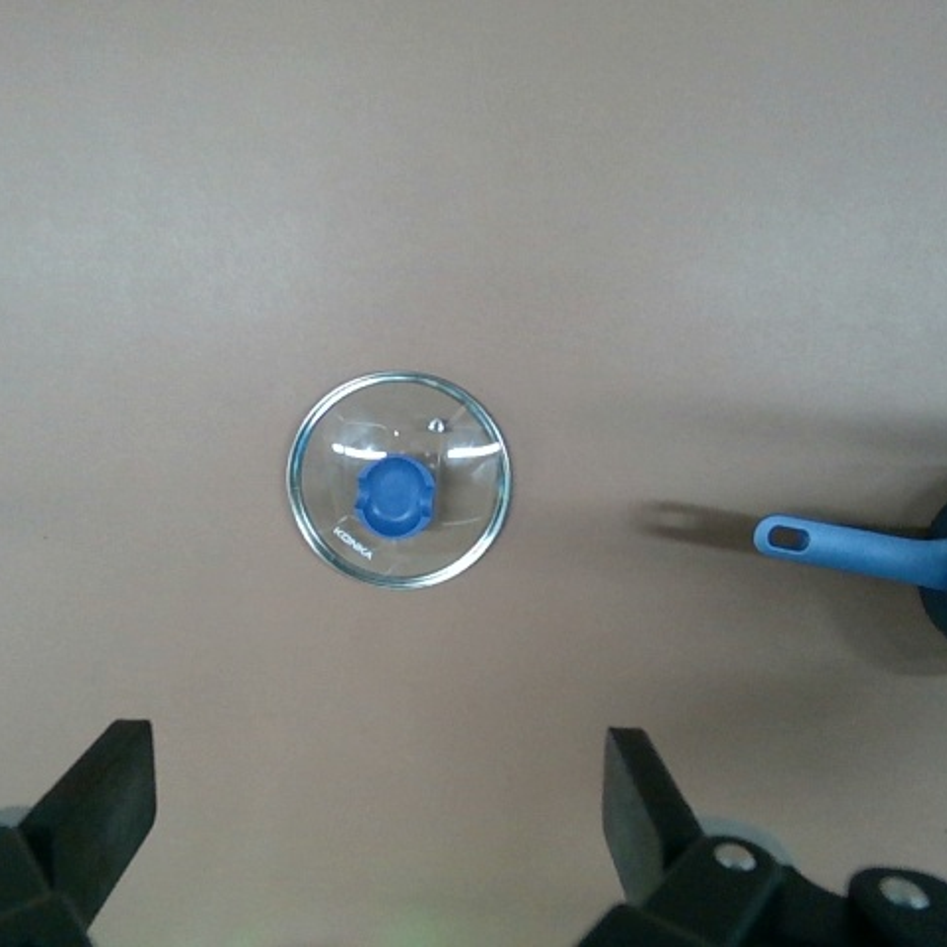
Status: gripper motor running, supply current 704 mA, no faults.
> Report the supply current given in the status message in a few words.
704 mA
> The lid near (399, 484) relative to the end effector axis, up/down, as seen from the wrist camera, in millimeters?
27 millimetres up
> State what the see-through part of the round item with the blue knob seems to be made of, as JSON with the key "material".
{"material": "glass"}
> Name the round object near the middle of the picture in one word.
Lid
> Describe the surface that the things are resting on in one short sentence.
They are resting on a plain, smooth beige-grey surface.
